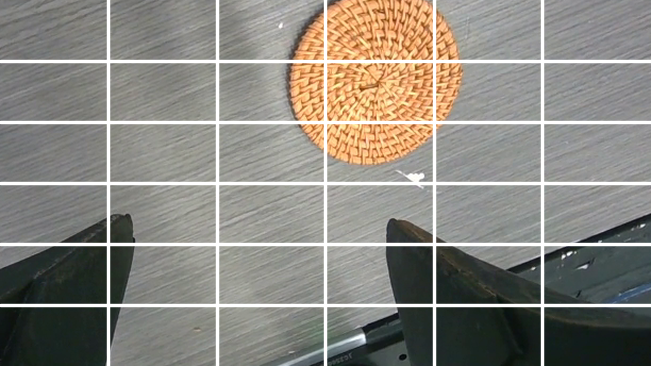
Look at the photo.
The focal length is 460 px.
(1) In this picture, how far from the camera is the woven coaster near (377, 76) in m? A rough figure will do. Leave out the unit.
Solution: 0.26
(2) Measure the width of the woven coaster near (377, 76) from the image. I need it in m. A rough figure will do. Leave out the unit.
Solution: 0.10
